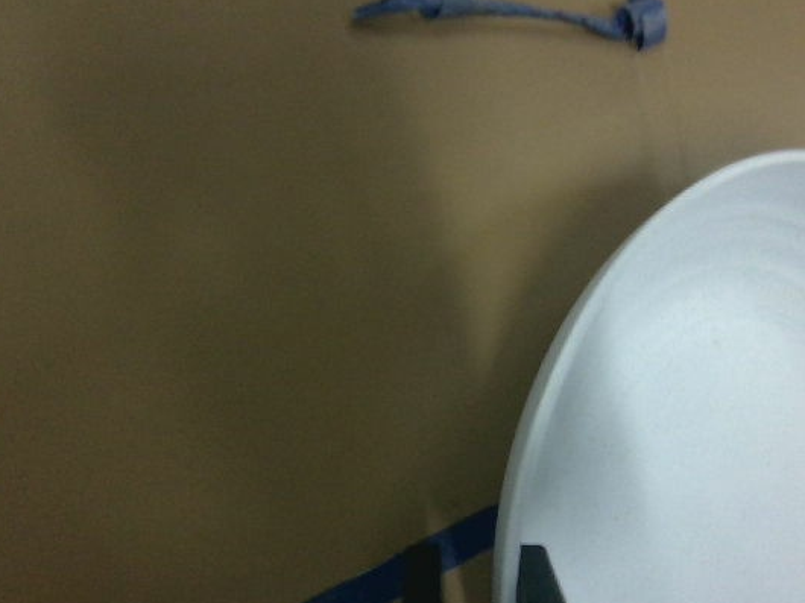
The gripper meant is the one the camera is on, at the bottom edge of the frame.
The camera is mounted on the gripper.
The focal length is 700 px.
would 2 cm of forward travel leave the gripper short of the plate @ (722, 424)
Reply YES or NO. YES
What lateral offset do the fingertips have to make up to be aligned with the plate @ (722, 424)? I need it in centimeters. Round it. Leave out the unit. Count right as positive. 7
